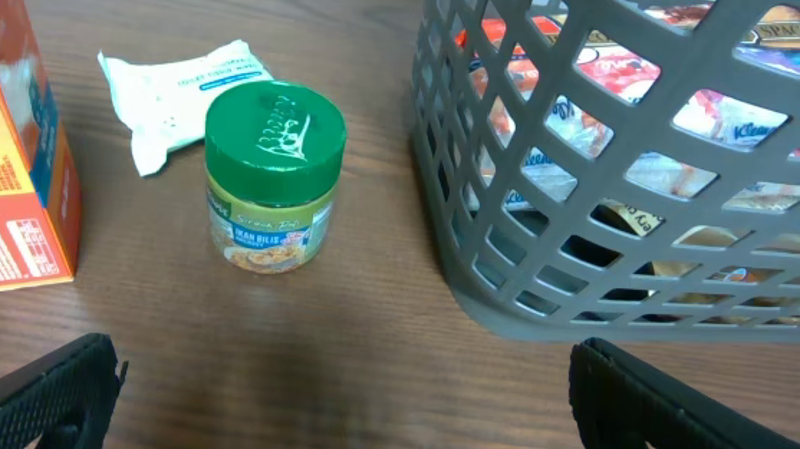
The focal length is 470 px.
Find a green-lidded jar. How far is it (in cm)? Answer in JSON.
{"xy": [275, 124], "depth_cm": 21.6}
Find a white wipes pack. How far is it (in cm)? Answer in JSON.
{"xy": [163, 95], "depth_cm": 28.8}
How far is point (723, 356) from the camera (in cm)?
26.9
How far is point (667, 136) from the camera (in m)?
0.137
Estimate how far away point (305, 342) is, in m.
0.234
